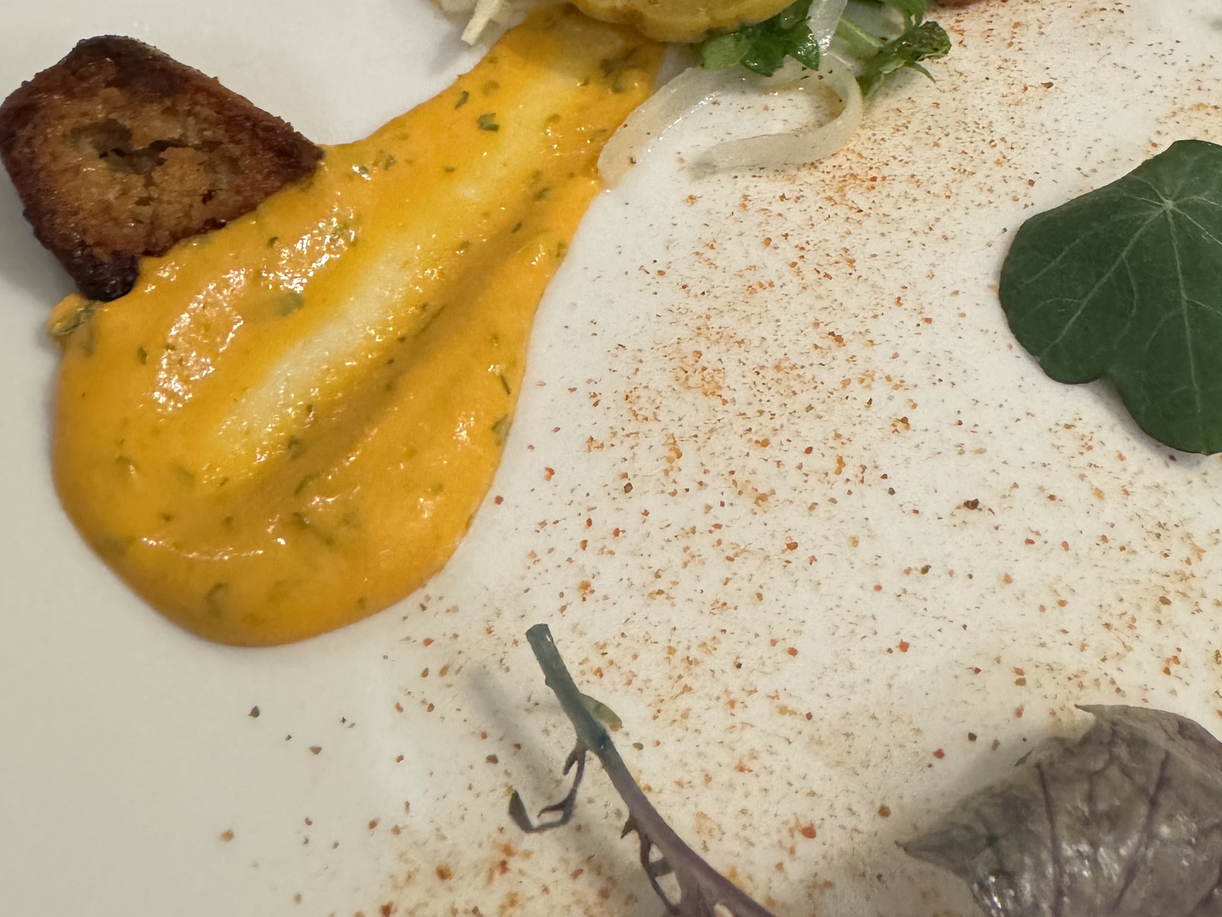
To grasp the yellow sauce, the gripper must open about fifty-three millimetres.
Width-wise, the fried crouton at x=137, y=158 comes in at thirty-six millimetres.
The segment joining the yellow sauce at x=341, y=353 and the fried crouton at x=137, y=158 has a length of forty-one millimetres.
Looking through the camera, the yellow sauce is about two hundred twenty-seven millimetres away.
